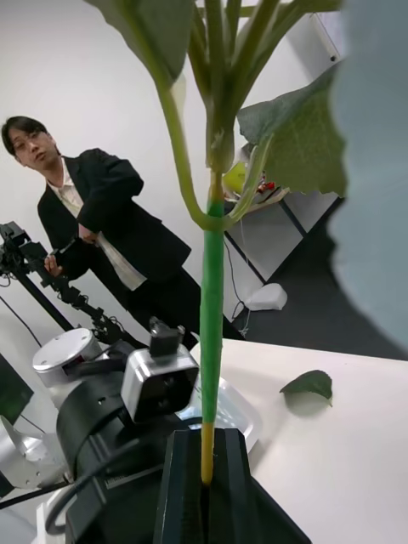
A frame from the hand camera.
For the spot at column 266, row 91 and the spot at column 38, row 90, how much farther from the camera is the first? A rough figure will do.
~0.9 m

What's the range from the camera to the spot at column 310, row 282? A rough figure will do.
~2.3 m

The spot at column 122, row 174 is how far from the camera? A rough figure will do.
~1.2 m

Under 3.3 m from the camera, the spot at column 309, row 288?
Yes

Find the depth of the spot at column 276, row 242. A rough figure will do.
~2.8 m

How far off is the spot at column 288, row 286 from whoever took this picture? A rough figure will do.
~2.5 m

